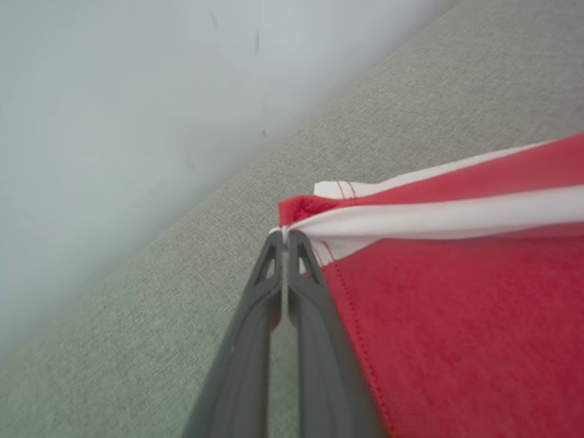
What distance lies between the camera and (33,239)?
0.841 feet

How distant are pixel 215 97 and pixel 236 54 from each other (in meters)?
0.046

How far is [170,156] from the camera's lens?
0.995 ft

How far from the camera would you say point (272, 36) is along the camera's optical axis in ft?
1.007

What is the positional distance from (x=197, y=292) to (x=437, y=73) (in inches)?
8.90

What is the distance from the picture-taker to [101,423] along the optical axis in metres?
0.121

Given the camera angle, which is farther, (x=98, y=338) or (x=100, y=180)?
(x=100, y=180)

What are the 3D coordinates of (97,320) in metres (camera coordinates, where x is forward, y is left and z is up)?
(0.158, 0.110, -0.058)

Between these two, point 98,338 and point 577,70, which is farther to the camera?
point 577,70

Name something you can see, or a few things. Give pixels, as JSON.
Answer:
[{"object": "garment", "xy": [500, 305]}]

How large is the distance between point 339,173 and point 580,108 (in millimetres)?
142

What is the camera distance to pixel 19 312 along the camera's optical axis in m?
0.277

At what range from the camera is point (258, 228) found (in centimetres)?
17.1

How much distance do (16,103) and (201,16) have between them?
162 millimetres

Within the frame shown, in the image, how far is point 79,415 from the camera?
125mm

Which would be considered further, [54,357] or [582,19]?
[582,19]

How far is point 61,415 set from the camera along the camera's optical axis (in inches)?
5.01

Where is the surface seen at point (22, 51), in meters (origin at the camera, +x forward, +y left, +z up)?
(0.192, 0.186, 0.117)
